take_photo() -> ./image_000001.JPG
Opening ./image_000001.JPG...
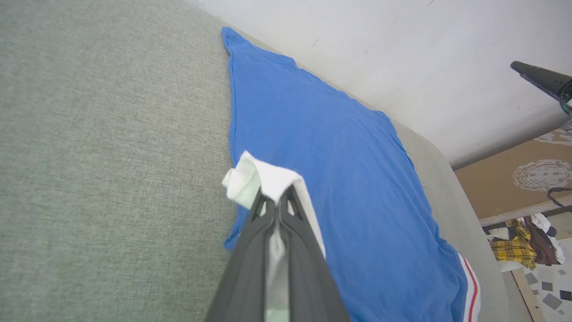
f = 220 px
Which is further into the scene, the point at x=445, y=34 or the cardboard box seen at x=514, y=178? the cardboard box seen at x=514, y=178
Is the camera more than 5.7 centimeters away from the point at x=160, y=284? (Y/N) Y
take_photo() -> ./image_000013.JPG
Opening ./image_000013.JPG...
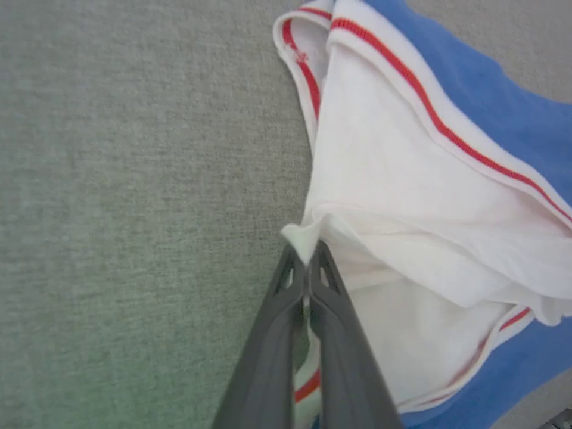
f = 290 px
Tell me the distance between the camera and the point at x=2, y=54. 9.0 centimeters
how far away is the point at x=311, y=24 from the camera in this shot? 11.8 centimeters
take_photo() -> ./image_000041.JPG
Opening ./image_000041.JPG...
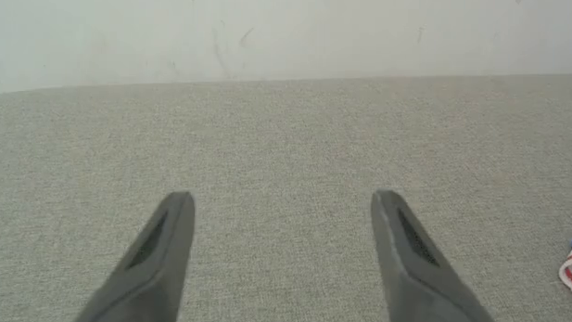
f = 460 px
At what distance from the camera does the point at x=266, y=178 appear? 30.4 centimeters
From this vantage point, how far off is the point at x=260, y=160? 32.2 centimeters
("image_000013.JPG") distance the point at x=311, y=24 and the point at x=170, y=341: 12.7 centimeters
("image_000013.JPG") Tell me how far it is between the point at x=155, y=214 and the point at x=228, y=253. 2.5 centimeters
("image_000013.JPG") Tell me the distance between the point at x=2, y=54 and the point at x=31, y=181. 4.1 centimeters
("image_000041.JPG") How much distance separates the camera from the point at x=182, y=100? 41.7 centimeters
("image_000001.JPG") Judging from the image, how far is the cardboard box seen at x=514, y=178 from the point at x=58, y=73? 133.8 centimeters
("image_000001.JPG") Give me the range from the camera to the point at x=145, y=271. 12.7 centimeters
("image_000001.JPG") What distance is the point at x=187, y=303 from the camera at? 13.2 centimeters
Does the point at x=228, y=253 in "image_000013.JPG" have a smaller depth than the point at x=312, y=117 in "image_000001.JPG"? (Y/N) Y
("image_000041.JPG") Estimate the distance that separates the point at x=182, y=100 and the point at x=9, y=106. 15.8 centimeters
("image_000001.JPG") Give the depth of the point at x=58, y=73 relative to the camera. 15.0 centimeters
